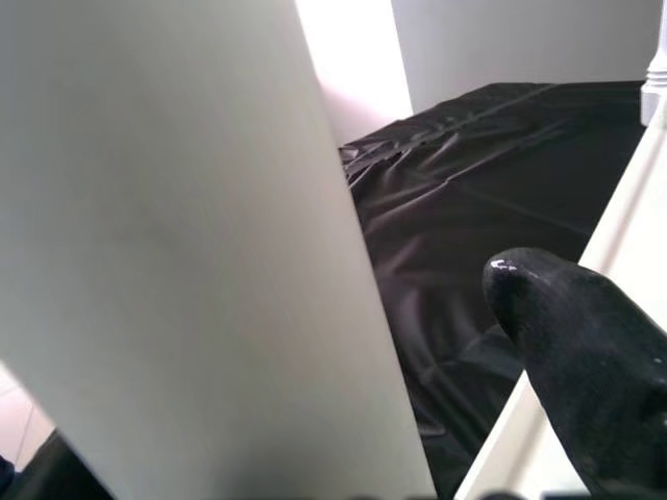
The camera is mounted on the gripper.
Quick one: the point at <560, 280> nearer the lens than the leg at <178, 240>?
No
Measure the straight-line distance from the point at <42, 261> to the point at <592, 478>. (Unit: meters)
About 0.08 m apart.
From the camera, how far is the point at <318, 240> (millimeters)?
About 62 mm.
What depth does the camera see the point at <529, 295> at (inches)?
Depth: 3 in.
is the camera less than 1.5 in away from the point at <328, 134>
No
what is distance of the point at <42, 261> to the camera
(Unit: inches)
2 in, roughly.
